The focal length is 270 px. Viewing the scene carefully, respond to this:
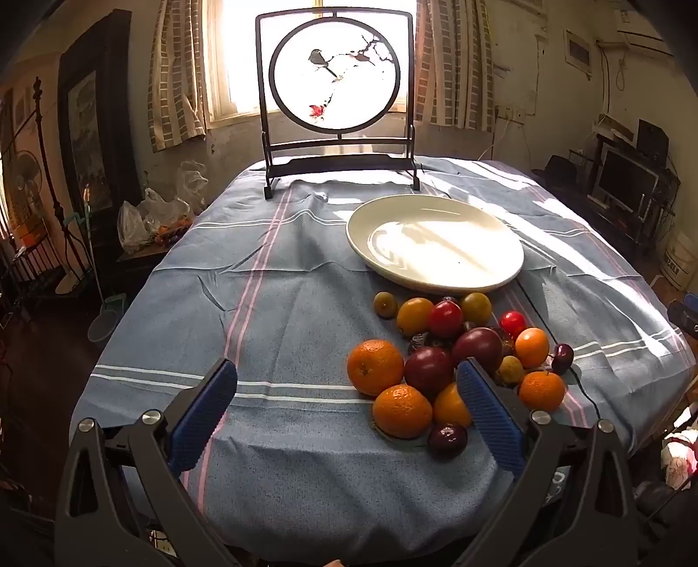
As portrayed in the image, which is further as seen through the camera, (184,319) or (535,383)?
(184,319)

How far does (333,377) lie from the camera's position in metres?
0.227

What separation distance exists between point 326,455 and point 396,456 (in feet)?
0.158

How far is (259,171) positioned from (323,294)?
0.570 meters

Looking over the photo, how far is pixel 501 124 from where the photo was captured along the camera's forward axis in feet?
3.550

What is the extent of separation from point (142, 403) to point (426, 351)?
0.265 meters

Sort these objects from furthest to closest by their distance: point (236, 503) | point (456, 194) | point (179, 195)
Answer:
point (179, 195) → point (456, 194) → point (236, 503)

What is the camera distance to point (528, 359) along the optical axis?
0.675 ft

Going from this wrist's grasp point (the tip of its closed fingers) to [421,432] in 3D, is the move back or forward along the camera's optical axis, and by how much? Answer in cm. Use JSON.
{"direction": "forward", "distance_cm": 3.5}

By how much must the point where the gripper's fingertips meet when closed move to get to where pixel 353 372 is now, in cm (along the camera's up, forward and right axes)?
(-3.2, 7.1, 0.6)

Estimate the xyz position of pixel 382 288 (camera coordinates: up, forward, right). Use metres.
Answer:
(-0.003, 0.315, 0.043)

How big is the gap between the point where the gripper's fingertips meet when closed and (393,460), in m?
0.092

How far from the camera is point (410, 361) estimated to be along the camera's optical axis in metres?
0.196

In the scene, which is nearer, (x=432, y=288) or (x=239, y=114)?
(x=432, y=288)

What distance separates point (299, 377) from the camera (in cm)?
22.8

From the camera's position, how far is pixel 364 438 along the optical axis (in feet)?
0.585

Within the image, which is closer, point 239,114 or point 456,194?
point 456,194

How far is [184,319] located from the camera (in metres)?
0.277

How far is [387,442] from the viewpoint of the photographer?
0.559 feet

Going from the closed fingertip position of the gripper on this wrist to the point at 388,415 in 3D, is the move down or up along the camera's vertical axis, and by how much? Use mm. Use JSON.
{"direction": "down", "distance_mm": 53}

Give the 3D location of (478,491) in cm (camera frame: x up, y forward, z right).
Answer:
(-14.0, 12.6, 9.0)

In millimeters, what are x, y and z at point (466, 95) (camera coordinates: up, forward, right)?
(863, 898, 543)

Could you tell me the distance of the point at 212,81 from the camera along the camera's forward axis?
954 millimetres

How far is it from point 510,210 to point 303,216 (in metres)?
0.454

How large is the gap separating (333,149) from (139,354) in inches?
49.57

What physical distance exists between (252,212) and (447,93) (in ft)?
3.314

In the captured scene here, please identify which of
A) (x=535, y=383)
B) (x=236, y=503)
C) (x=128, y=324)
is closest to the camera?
(x=236, y=503)
